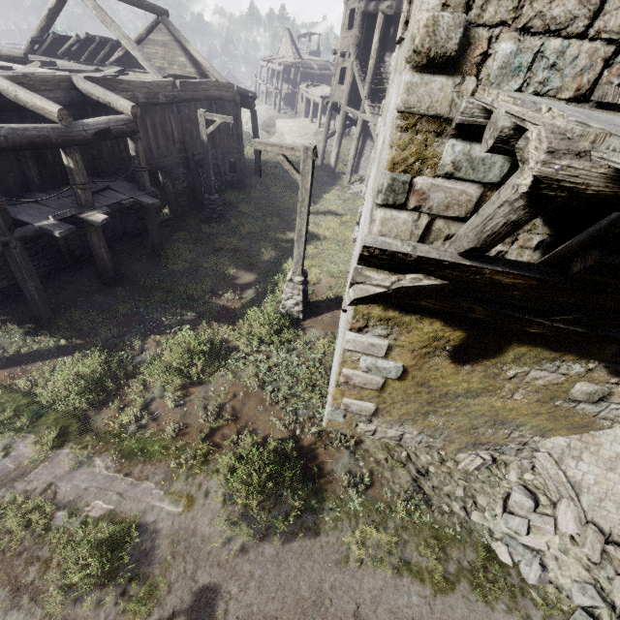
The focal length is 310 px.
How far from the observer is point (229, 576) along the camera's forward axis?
486 centimetres

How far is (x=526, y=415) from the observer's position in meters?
5.50

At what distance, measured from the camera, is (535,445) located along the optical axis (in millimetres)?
5992

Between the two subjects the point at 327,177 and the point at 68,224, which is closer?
the point at 68,224

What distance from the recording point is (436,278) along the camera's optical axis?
10.2ft

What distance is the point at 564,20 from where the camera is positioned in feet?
8.32

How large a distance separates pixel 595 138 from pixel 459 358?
4070 mm

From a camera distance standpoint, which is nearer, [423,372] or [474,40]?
[474,40]

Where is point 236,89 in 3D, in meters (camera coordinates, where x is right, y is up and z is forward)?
(-4.10, 12.35, 17.38)

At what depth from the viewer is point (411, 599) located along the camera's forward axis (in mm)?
4699

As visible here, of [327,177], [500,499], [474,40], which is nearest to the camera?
[474,40]

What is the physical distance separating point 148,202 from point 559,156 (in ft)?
38.5

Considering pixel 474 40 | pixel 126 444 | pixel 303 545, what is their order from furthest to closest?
pixel 126 444, pixel 303 545, pixel 474 40

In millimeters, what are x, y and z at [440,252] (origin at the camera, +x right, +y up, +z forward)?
(1153, 510, 2742)

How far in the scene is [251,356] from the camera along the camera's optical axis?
8.67 metres

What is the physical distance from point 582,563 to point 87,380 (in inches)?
409

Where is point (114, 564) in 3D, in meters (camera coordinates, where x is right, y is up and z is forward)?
(-3.10, -4.04, 4.93)

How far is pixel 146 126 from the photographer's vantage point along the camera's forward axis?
1312cm

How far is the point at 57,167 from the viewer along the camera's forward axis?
10.4m

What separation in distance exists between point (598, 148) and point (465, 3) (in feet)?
7.10

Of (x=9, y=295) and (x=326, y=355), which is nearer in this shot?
(x=326, y=355)

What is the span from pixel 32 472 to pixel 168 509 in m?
2.79

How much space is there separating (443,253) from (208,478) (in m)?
5.93
